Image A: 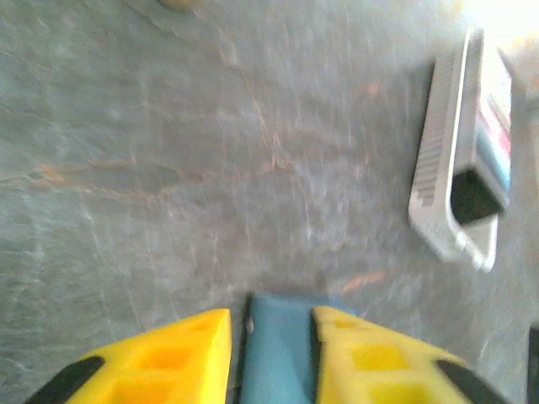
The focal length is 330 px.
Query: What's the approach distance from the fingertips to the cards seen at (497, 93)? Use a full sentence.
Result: The approach depth from the fingertips to the cards seen at (497, 93) is about 31.0cm.
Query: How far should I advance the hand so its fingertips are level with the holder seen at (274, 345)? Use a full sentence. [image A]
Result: The approach depth from the fingertips to the holder seen at (274, 345) is about 5.0cm.
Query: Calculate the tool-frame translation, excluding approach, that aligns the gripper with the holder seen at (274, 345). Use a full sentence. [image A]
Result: Depth aside, aligning with the holder seen at (274, 345) needs a move of 0.2cm to the right and 6.6cm down.
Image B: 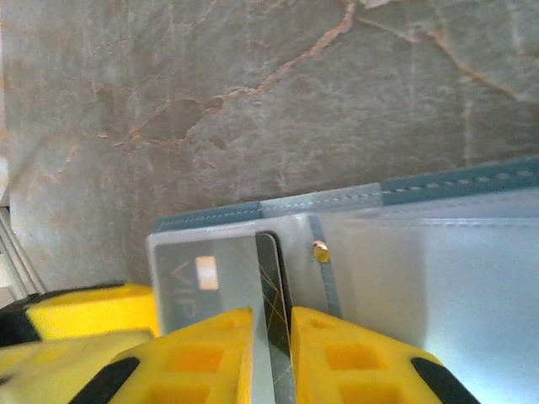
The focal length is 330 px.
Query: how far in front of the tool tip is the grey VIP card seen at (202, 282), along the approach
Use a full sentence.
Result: The forward offset of the grey VIP card seen at (202, 282) from the gripper's fingertips along the gripper's axis is 2.2cm.
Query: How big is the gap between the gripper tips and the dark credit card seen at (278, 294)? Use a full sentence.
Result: The distance separating the dark credit card seen at (278, 294) from the fingertips is 0.8cm.
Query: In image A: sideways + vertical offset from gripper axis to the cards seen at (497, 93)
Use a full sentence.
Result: For the TCP to aim directly at the cards seen at (497, 93), the required in-plane correction is 24.8cm to the right and 2.3cm up.
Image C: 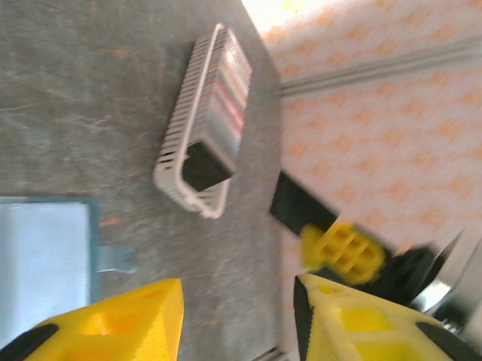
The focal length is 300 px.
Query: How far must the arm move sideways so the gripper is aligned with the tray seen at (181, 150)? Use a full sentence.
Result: Compared with the fingertips, the tray seen at (181, 150) sits off to the side by 6.3cm to the left.
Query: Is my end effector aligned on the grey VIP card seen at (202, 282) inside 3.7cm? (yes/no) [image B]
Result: Yes.
